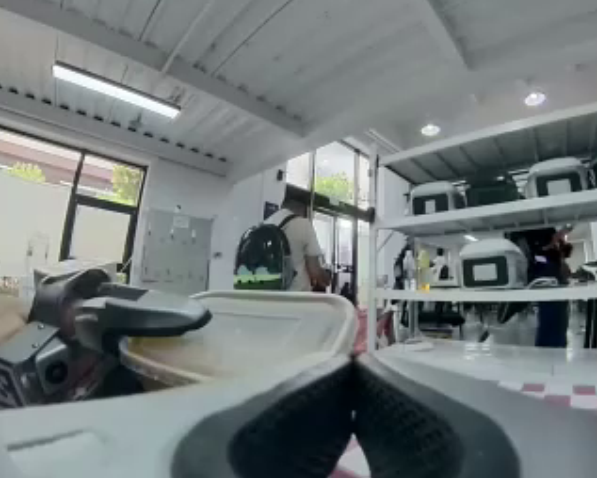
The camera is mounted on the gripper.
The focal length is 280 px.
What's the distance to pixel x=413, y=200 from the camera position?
Roughly 5.9 ft
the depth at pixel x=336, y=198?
Roughly 24.3 ft
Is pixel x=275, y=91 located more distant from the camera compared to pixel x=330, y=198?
No
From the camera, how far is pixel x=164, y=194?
Roughly 15.1 ft
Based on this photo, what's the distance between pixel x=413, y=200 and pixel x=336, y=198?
Roughly 18.7 ft
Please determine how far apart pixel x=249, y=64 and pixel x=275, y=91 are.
Roughly 1.5 ft
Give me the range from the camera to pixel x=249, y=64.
Roughly 8.3 ft
